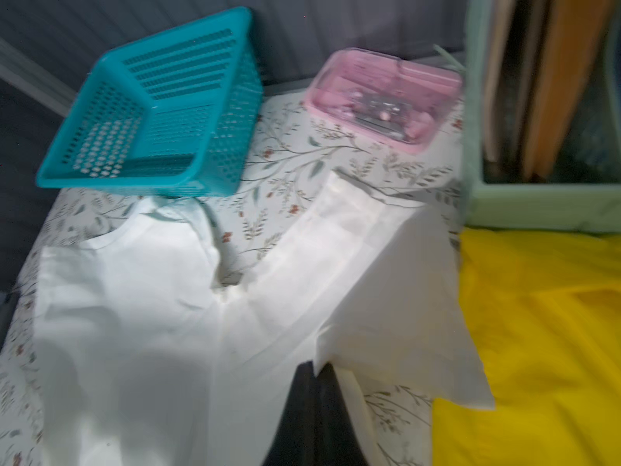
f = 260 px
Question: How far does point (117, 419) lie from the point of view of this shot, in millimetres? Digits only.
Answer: 352

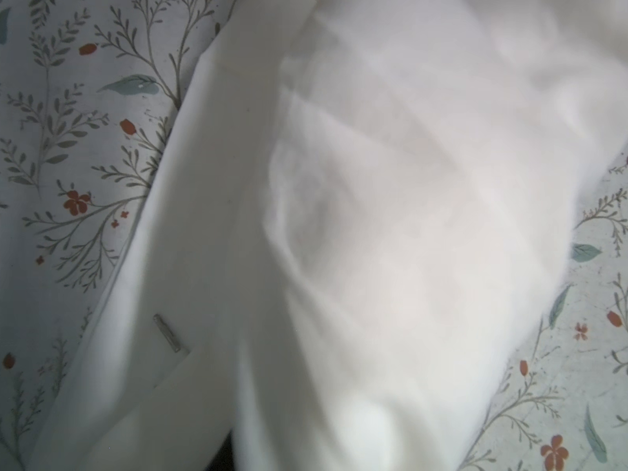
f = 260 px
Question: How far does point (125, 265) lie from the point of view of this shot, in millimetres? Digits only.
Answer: 143

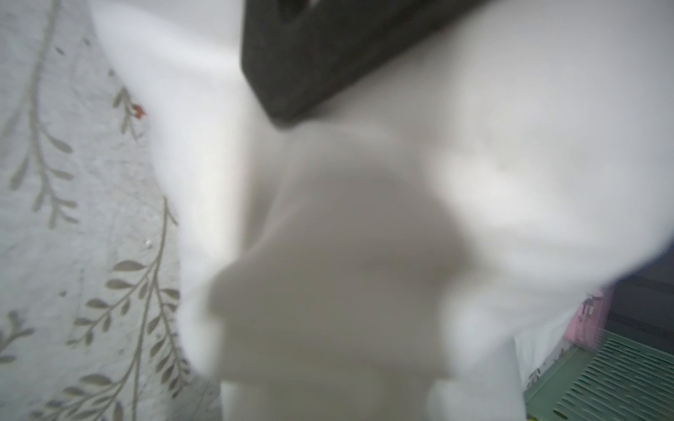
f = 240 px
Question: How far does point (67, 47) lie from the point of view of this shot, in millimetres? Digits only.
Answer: 63

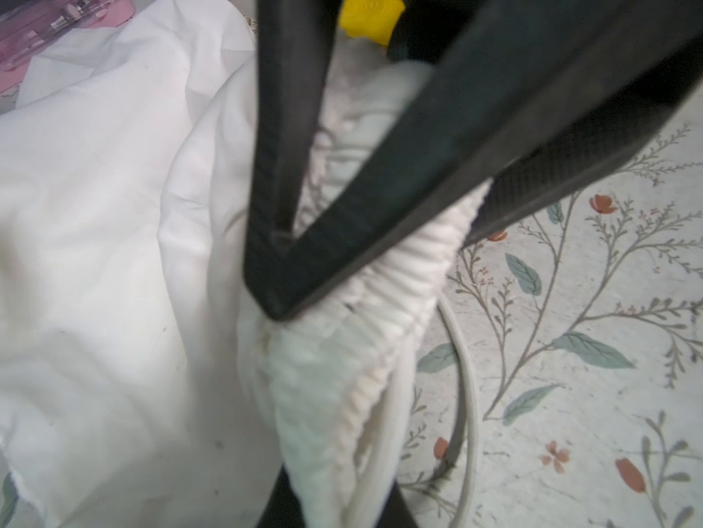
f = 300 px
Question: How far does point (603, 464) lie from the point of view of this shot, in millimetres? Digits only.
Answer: 127

